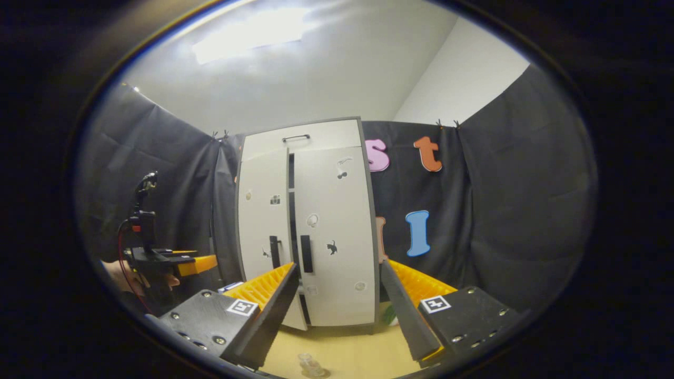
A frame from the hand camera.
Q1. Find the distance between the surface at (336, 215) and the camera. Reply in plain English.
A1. 56.0 centimetres from the camera.

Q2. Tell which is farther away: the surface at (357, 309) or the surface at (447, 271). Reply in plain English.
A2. The surface at (447, 271) is more distant.

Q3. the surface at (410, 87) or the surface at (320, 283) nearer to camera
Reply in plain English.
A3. That would be the surface at (320, 283).

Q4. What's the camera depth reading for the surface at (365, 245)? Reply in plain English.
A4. I'd estimate 53.8 centimetres.

